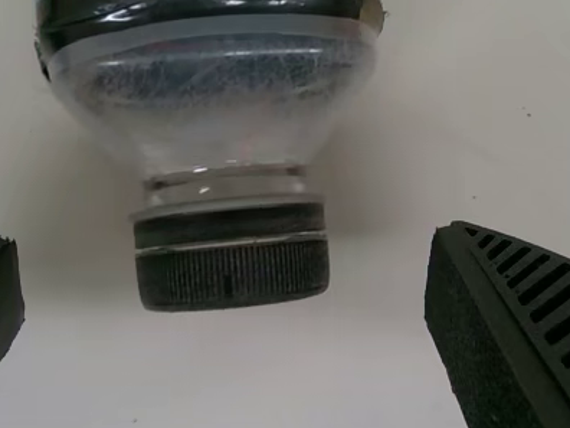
Now find how far the spot at pixel (x=26, y=260) is from the spot at pixel (x=343, y=332). I need it in cm. Round it.
Answer: 9
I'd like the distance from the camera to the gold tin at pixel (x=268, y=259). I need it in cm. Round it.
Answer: Can't see any gold tin.
Locate a dark cap with one point.
Answer: (x=231, y=255)
